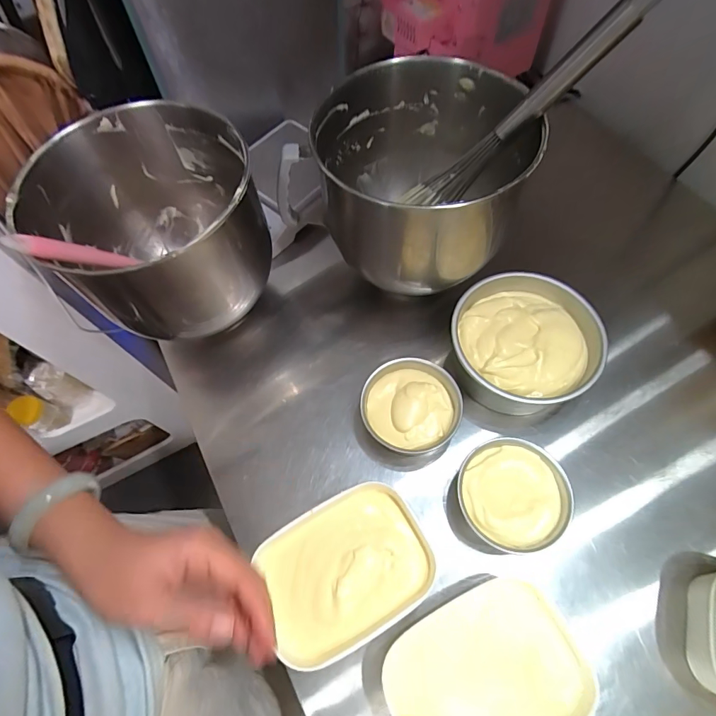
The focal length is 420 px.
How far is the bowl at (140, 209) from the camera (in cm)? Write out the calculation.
Endpoints: (5, 219), (266, 219)
True size ≈ 28.6 cm
Apparent size = 266 − 5 = 261 px
Depth = focal length × true size / apparent size = 420 × 28.6 / 261 = 46.0 cm
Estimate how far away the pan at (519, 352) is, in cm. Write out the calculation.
Endpoints: (451, 342), (607, 342)
True size ≈ 17.9 cm
Apparent size = 607 − 451 = 156 px
Depth = focal length × true size / apparent size = 420 × 17.9 / 156 = 48.2 cm
